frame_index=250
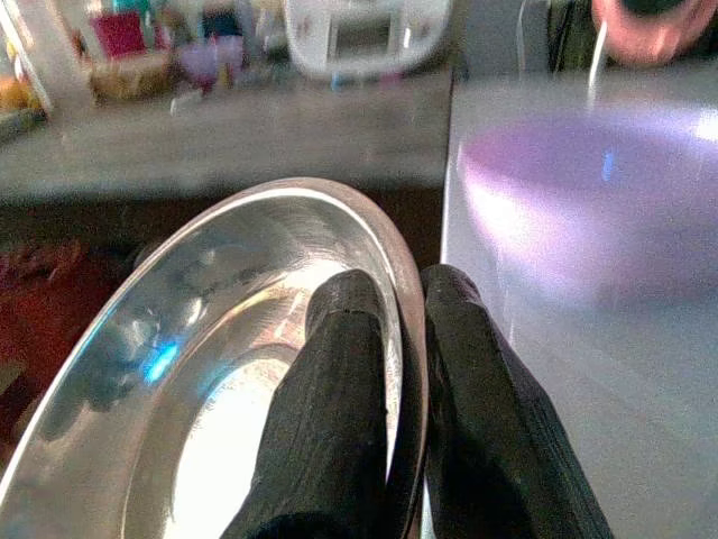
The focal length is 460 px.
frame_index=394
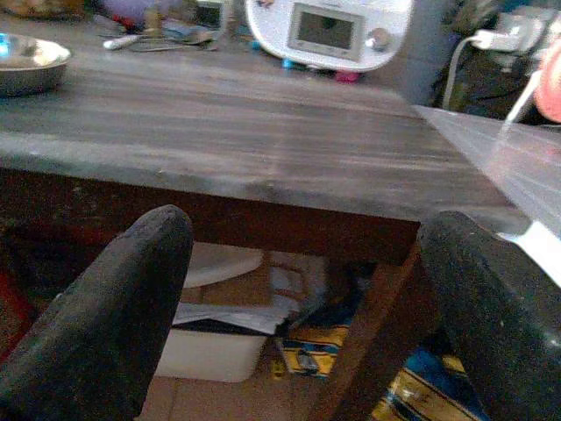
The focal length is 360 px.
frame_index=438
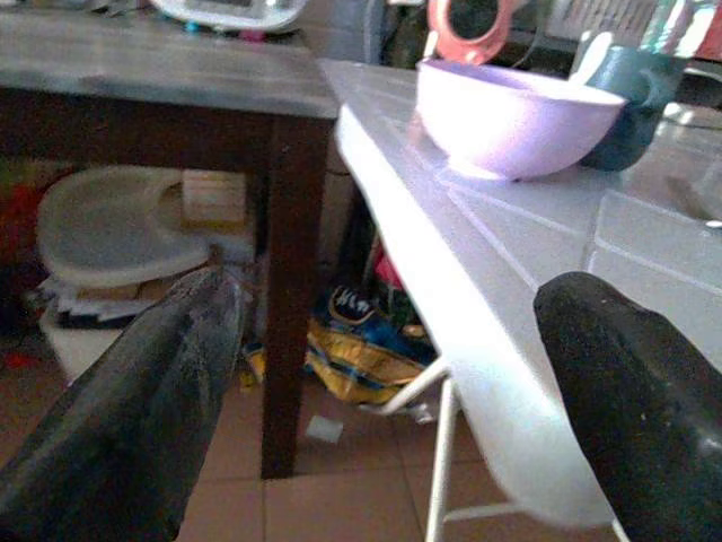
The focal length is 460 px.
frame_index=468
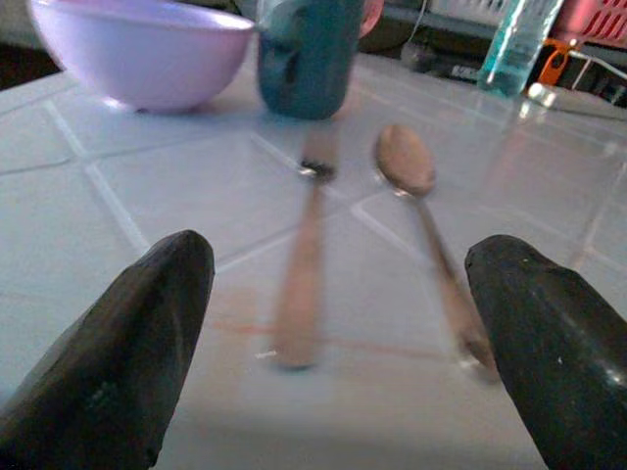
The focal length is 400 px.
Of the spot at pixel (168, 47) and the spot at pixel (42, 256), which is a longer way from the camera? The spot at pixel (168, 47) lies farther out.
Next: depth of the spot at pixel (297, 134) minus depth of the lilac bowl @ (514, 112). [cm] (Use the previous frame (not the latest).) 21.7 cm farther.
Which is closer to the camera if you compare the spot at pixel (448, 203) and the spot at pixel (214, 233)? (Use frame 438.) The spot at pixel (448, 203) is the nearer one.
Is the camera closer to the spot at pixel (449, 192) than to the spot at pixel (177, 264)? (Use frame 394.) No
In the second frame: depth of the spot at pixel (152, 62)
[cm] The camera is 46.7 cm from the spot at pixel (152, 62).
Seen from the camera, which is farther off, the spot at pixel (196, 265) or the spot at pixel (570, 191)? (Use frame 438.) the spot at pixel (196, 265)
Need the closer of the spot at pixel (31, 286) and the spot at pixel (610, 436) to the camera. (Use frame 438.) The spot at pixel (610, 436) is closer.
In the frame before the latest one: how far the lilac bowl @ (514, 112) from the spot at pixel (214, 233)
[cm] That's roughly 81.4 cm.
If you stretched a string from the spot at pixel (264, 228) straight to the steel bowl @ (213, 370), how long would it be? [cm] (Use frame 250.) Approximately 5.9 cm.
